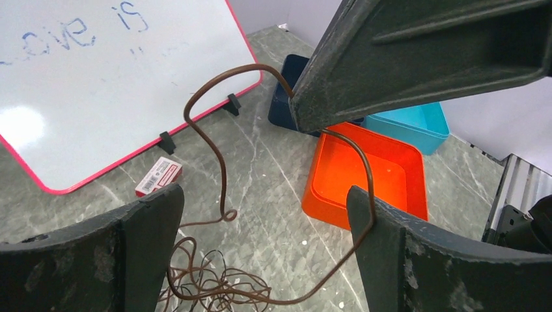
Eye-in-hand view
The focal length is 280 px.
Operator: If this photo were printed mirror-reversed across a two-page spread, which page would the small red-and-white box @ (x=165, y=171) be on, right or left?
(A) left
(B) right
Robot: (B) right
Operator: If you covered the half of the photo that doesn't show the part of the small red-and-white box @ (x=165, y=171), which half would stay visible, left or right?
(A) left
(B) right
Robot: (A) left
Operator: For someone facing the lens head-on, which arm, right or left, would have to reach across their body to touch the board @ (x=108, y=62)?
(A) right
(B) left
Robot: (B) left
